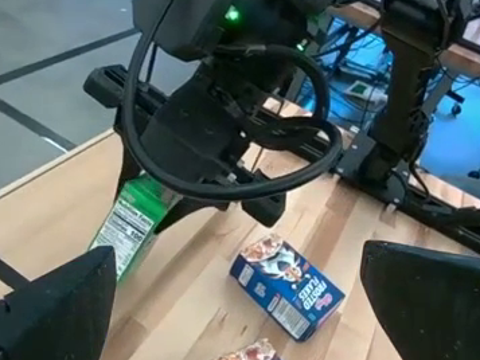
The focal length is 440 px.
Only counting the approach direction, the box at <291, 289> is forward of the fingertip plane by 34 cm.
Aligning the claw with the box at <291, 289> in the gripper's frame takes 10 cm right and 23 cm down.
